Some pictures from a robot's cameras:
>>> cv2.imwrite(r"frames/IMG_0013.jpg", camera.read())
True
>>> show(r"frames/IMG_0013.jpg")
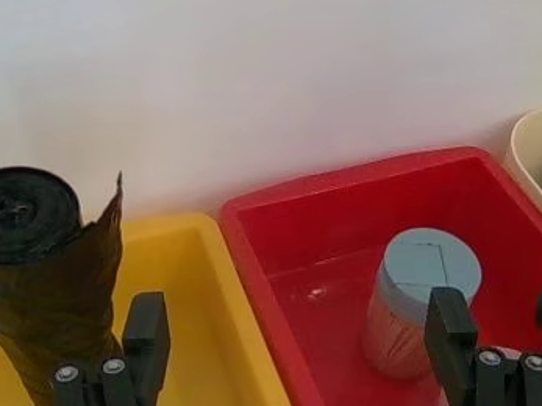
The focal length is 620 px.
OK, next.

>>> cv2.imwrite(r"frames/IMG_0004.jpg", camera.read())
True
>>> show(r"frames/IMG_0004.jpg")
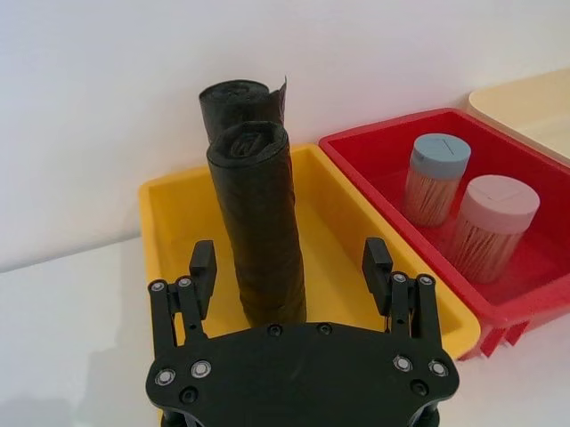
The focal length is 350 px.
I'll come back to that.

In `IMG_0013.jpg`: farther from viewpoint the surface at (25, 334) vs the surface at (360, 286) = the surface at (360, 286)
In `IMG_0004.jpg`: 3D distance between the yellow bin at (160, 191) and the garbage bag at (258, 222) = 17.6 cm
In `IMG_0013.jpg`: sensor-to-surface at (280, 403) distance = 26.8 cm
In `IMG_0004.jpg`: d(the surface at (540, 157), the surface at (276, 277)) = 28.9 cm
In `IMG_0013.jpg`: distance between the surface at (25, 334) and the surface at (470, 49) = 28.9 cm
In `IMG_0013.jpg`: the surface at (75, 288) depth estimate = 21.6 cm
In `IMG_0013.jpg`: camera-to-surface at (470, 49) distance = 36.9 cm
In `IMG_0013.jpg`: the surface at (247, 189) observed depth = 37.6 cm
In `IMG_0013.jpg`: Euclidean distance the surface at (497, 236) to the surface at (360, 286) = 9.5 cm
